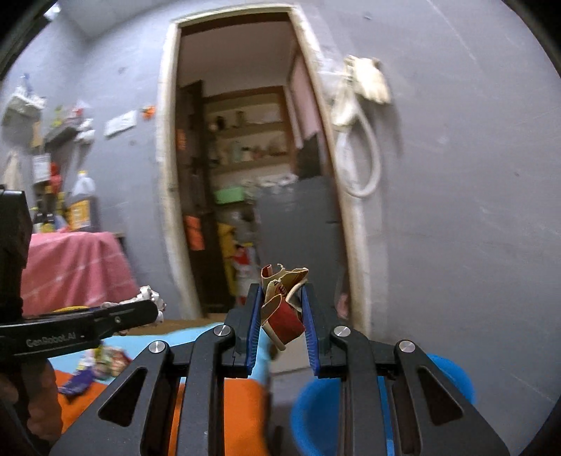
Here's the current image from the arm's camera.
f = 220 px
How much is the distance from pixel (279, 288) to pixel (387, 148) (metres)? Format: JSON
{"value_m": 0.758}
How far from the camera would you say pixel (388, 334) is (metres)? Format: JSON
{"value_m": 0.829}
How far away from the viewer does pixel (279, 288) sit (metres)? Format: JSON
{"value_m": 0.116}
